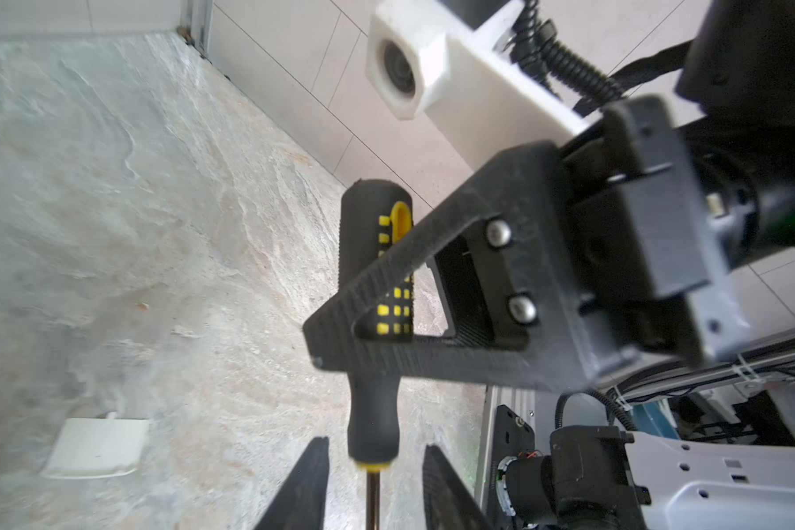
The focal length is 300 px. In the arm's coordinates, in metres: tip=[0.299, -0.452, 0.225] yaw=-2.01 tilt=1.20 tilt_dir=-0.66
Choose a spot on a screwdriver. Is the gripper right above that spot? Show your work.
Screwdriver: pixel (372, 413)
Spot straight below the gripper: (364, 456)
Offset right in the picture: about 0.000 m
Offset up in the picture: about 0.011 m
Picture right, in the arm's axes = (cos(yaw), sin(yaw)) = (cos(-2.01), sin(-2.01)) = (-0.425, -0.905)
Picture up, in the arm's axes = (-sin(yaw), cos(yaw)) = (0.905, -0.425)
Move = offset right * picture right + offset up * picture up = 0.000 * (-0.425, -0.905) + 0.011 * (0.905, -0.425) = (0.010, -0.005) m
New position = tip + move = (0.299, -0.452) + (0.010, -0.005) = (0.309, -0.457) m
Distance to move = sqrt(0.010^2 + (-0.005)^2) = 0.011 m
Lined up (within 0.02 m)? 0.011 < 0.02, so yes
